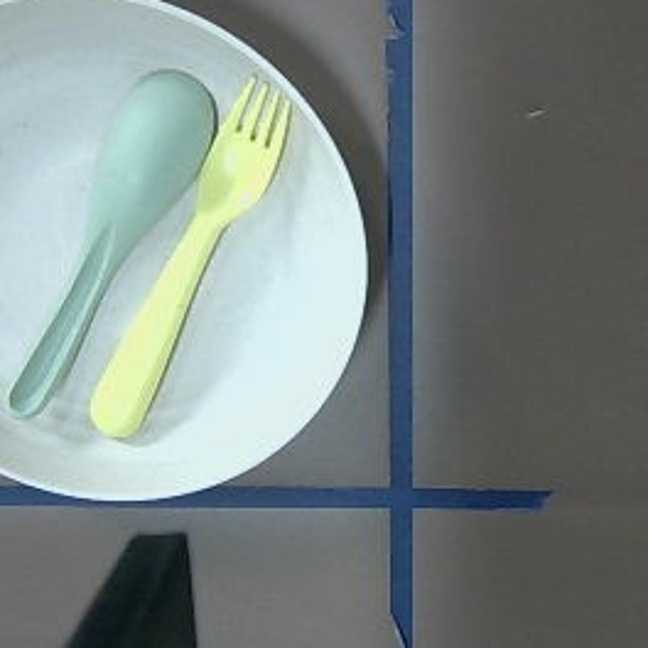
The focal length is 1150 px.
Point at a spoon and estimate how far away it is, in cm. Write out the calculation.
Location: (163, 126)
Edge pixels: (60, 382), (184, 72)
Apparent size = √((184 - 60)² + (382 - 72)²) = 334 px
Actual size ≈ 13.3 cm
Distance from the camera = focal length × actual size / apparent size = 1150 × 13.3 / 334 = 45.8 cm
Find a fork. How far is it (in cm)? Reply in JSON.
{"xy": [249, 143], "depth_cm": 42.3}
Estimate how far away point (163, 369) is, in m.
0.452
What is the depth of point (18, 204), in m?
0.441
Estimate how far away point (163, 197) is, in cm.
42.5
